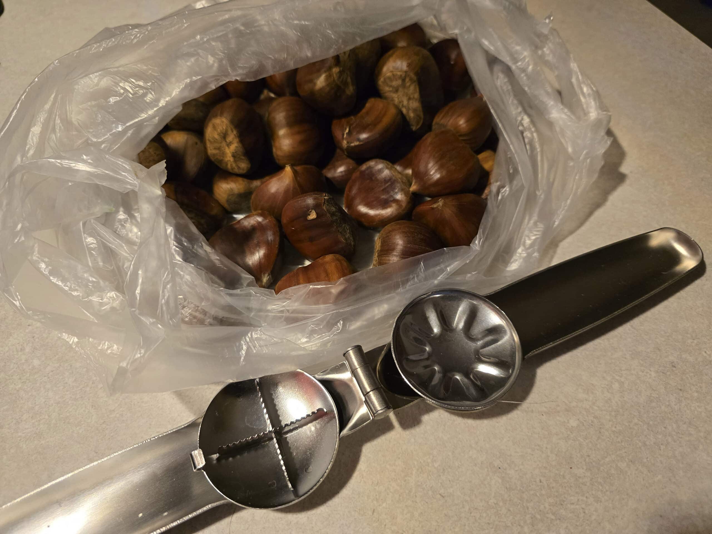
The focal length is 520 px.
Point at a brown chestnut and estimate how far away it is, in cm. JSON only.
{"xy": [411, 84], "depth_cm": 23.0}
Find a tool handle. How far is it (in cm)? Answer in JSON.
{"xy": [595, 285], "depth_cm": 19.9}
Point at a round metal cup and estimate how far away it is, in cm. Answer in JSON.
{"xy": [269, 439], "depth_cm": 17.2}
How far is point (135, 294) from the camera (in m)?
0.166
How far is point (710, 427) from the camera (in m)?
0.188
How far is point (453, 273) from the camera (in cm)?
19.0
